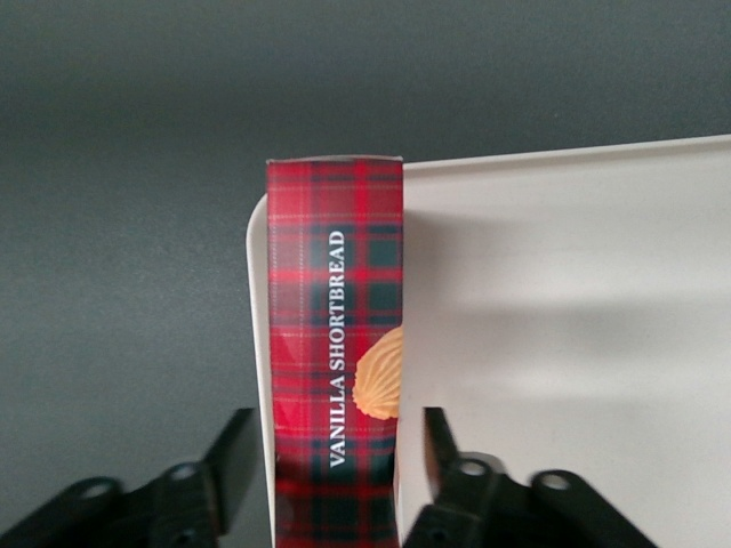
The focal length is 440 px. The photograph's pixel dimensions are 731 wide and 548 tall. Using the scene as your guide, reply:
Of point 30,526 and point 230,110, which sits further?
point 230,110

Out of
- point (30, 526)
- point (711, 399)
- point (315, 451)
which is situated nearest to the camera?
point (30, 526)

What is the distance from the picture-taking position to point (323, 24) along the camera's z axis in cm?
23.6

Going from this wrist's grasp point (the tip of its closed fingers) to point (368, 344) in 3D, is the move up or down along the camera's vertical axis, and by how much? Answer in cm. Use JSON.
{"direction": "up", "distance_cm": 3.4}

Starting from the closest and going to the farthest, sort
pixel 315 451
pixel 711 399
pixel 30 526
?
pixel 30 526 < pixel 315 451 < pixel 711 399

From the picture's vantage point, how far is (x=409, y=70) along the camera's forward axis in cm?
23.4

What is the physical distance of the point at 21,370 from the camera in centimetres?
24.2

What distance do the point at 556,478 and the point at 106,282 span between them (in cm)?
23.6

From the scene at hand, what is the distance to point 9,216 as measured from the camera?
0.243 m

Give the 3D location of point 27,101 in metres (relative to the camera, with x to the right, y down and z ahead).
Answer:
(-0.187, -0.098, 0.242)

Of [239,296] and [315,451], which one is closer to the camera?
[315,451]

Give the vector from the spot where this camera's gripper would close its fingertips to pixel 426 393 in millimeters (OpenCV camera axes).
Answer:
(42, 7, 69)

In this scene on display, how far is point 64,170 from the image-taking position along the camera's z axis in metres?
0.241

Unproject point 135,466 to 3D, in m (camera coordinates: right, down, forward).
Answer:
(-0.127, 0.102, 0.240)

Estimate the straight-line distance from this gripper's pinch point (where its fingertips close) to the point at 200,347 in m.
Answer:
0.110

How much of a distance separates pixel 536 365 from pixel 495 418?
35 millimetres

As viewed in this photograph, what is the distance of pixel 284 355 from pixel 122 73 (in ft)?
0.682

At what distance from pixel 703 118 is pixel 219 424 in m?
0.300

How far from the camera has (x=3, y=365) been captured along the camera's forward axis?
24.2 cm

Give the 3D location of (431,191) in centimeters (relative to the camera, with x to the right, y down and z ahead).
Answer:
(3.2, -4.6, 23.1)

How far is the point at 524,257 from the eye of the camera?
0.753ft

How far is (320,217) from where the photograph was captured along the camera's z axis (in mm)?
127

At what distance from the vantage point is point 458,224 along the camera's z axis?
23.1 cm

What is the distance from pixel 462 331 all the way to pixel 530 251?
5.5cm

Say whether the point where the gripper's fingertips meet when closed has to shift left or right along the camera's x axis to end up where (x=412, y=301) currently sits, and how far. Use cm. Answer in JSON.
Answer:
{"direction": "right", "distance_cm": 3.5}

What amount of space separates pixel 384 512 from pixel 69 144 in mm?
248

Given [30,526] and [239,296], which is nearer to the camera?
[30,526]
